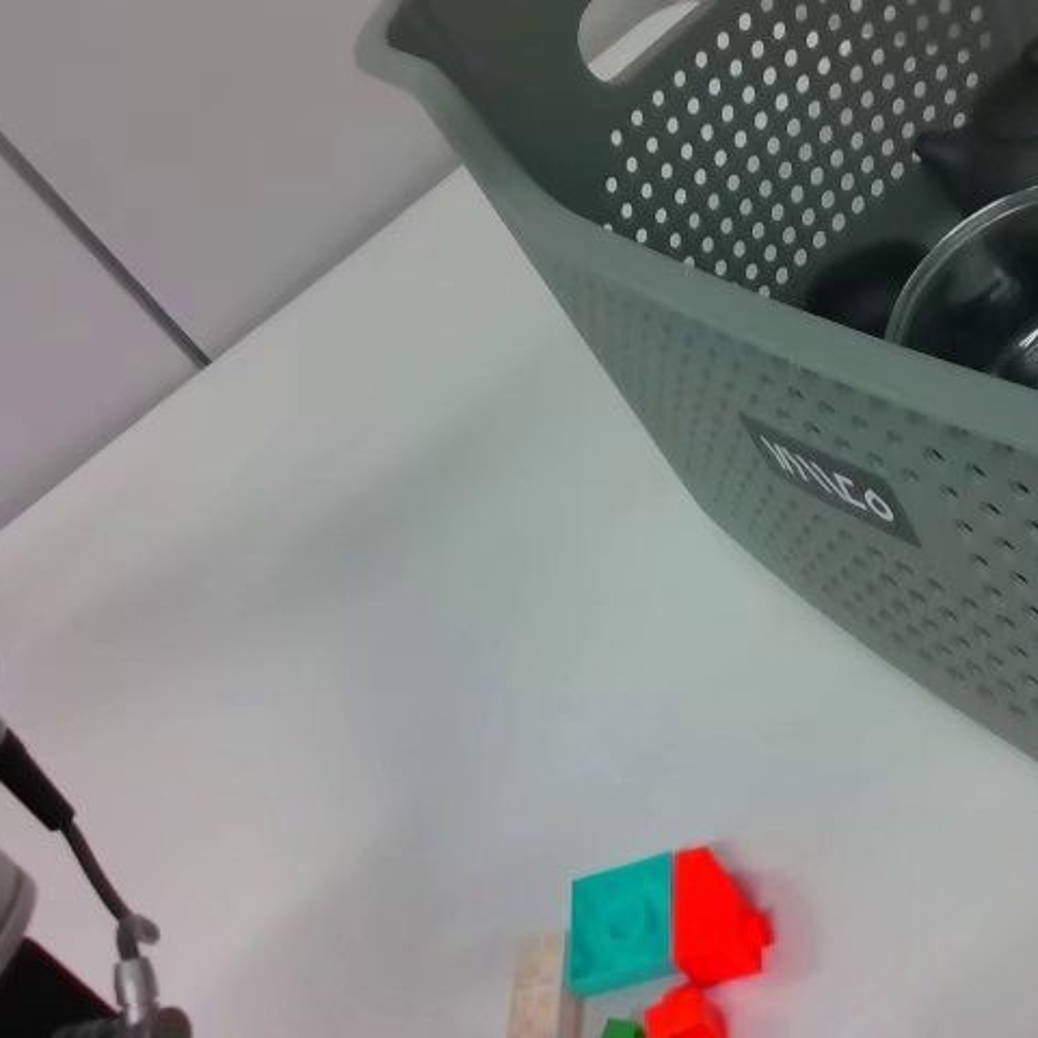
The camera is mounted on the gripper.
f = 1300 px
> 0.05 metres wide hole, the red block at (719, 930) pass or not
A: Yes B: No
A
